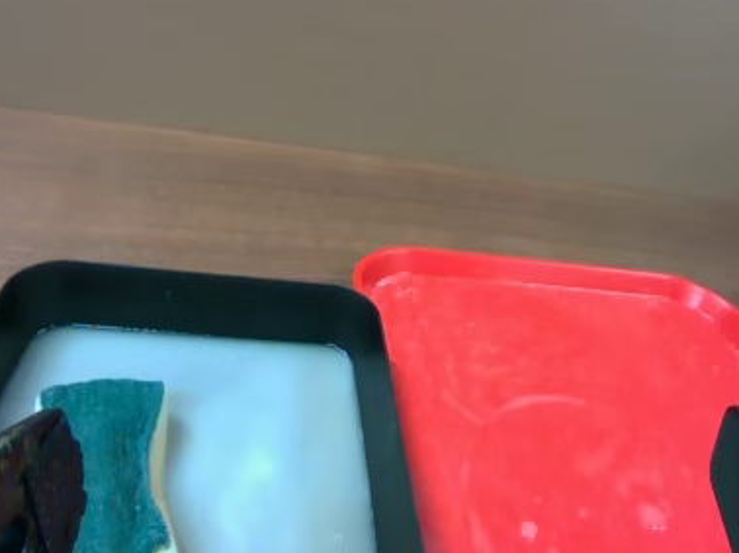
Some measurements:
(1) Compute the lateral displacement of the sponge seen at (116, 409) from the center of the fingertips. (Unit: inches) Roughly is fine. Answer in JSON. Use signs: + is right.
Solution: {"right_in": -5}
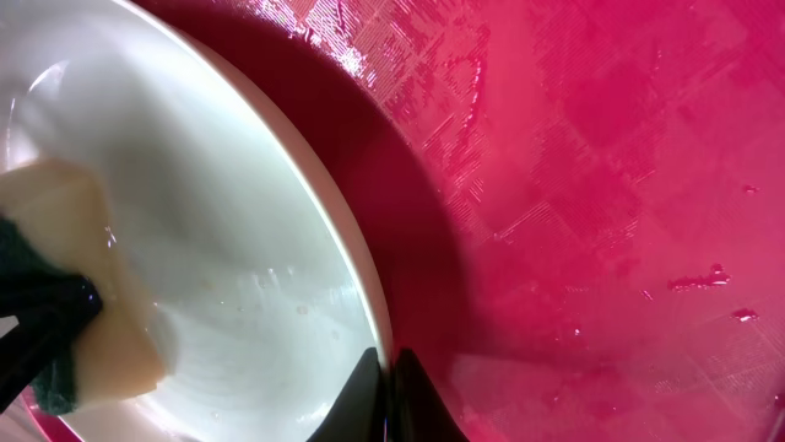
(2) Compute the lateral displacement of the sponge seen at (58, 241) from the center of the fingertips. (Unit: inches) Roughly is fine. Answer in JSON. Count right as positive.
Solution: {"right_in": -5}
